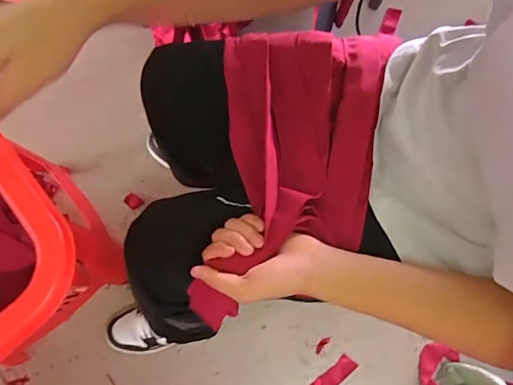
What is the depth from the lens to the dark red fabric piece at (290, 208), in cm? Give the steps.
Edge pixels: (260, 36), (216, 330)
Physical size across the line of sight ~ 34.9 cm
Apparent size = sqrt((260 - 216)**2 + (330 - 36)**2) = 297 px
Focal length ~ 430 px
Distance from the camera = focal length * physical size / apparent size = 430 * 34.9 / 297 = 50.5 cm
